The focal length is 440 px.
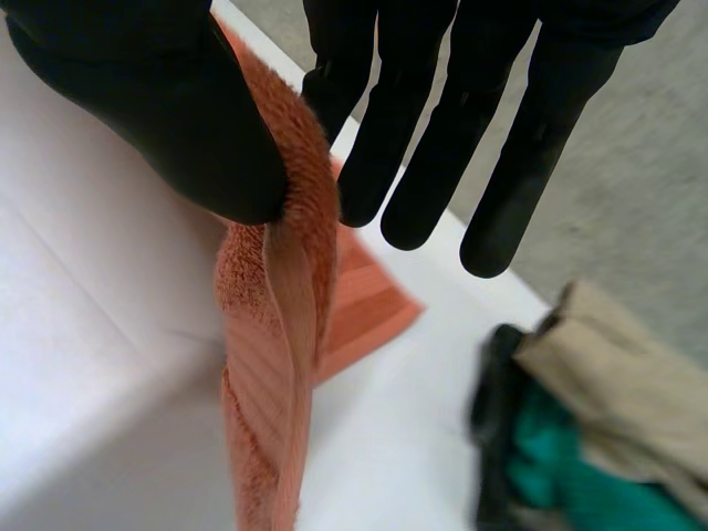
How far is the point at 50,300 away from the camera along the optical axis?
9.55 inches

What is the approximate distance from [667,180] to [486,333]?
0.32 metres

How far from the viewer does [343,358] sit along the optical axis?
0.34m

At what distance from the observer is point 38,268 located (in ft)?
0.82

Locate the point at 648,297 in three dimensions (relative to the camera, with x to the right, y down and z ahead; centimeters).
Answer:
(42.3, 5.0, 61.2)

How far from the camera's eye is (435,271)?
522mm

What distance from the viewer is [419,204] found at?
13.1 cm

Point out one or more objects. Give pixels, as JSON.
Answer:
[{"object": "towel", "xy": [278, 333]}]

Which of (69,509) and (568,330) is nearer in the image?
(69,509)

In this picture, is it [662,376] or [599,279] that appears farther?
[599,279]

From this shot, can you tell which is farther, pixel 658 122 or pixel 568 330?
pixel 658 122

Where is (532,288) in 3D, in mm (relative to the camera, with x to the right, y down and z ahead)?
(288, 42, 686)

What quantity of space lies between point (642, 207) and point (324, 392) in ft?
1.70

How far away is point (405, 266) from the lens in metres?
0.49

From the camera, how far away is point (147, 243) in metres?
0.30

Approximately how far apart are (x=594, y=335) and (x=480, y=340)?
0.19 m

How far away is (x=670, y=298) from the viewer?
1.965ft

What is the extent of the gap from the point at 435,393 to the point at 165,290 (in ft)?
0.77
